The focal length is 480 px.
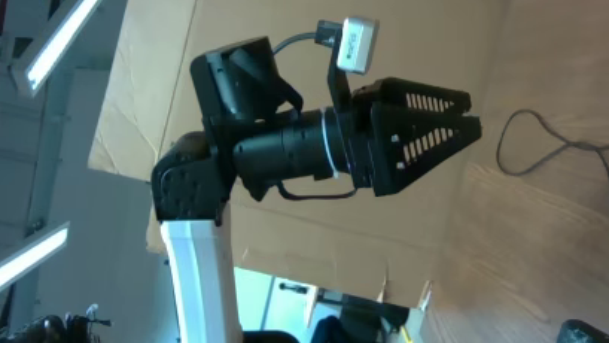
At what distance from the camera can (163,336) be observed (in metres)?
3.51

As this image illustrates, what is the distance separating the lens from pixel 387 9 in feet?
3.39

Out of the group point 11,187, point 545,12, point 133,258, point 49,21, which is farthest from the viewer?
point 133,258

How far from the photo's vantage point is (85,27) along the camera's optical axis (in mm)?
3299

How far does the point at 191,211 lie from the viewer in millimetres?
417

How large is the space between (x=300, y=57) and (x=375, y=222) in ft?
1.29

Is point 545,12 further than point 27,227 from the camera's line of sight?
No

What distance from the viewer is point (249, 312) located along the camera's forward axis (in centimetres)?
340.8

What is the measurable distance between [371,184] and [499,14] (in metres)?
0.84

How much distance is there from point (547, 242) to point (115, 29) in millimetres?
3281

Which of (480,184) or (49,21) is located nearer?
(480,184)

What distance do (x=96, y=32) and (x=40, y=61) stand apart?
0.77 meters

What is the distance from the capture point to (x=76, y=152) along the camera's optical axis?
3.38 metres

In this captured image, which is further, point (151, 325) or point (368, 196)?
point (151, 325)

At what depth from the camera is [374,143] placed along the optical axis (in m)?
0.36

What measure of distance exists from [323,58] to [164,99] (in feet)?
1.13

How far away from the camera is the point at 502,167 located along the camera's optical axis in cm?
85.8

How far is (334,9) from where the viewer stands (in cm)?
102.2

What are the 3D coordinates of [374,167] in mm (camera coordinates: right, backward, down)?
(53, -362, -3)

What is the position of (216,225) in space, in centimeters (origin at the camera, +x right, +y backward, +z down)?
(-7.7, -42.9, 4.8)

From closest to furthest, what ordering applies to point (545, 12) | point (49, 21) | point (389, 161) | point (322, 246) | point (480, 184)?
point (389, 161), point (545, 12), point (480, 184), point (322, 246), point (49, 21)

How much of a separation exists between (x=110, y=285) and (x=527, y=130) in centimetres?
330.9

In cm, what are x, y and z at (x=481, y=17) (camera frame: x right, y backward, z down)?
(39.5, -105.3, -34.3)
